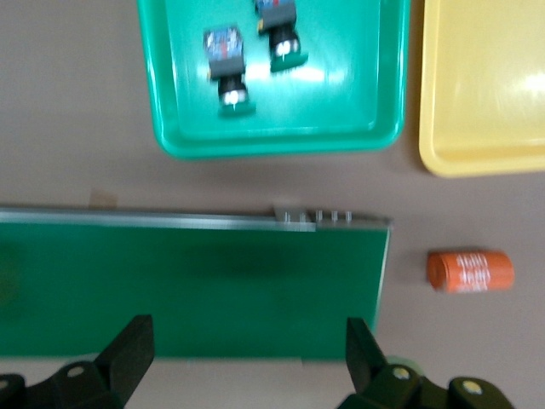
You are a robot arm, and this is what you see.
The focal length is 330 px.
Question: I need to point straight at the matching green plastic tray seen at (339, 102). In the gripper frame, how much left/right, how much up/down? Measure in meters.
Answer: right 0.082 meters, then up 0.147 meters

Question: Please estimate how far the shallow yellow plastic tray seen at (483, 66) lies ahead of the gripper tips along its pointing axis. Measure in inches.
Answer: approx. 8.0 inches

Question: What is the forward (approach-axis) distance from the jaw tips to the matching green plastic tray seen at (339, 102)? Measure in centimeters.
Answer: approx. 20.3 centimeters

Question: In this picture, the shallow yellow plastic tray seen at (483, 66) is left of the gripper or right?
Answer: right

